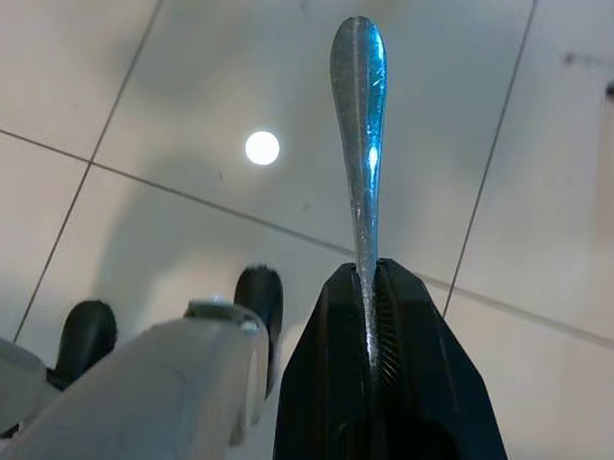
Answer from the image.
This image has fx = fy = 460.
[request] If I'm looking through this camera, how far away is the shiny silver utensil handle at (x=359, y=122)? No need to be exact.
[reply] Depth: 0.10 meters.
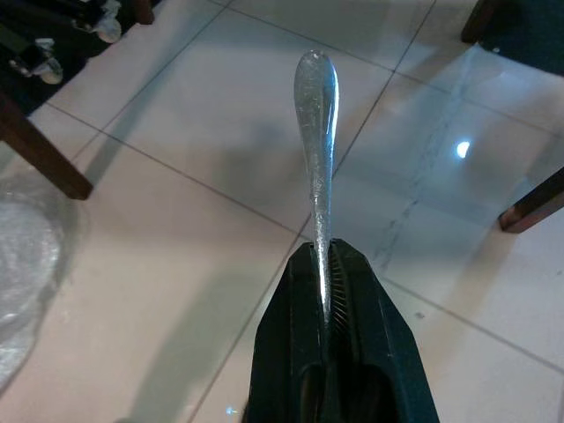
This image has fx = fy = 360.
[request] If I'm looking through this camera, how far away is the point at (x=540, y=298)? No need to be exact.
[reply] Depth: 0.69 meters.
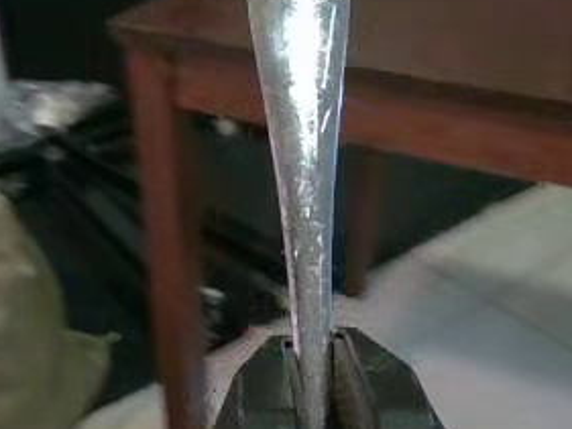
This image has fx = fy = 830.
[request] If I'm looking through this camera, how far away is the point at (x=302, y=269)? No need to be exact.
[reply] Depth: 0.10 meters.
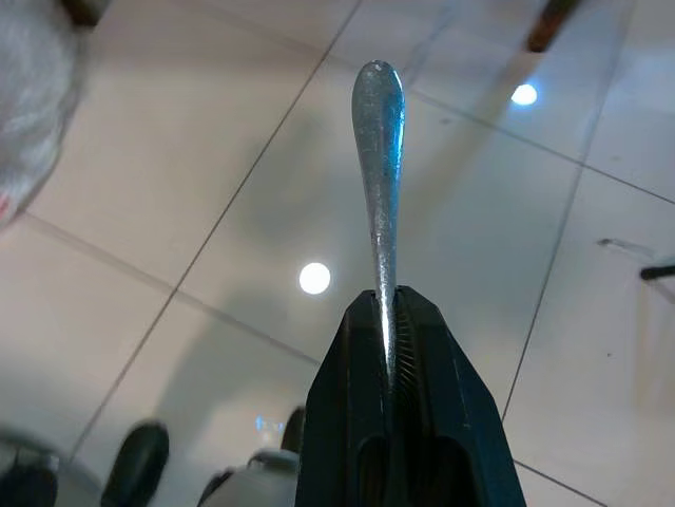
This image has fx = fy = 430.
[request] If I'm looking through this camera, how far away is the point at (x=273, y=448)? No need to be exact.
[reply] Depth: 0.63 meters.
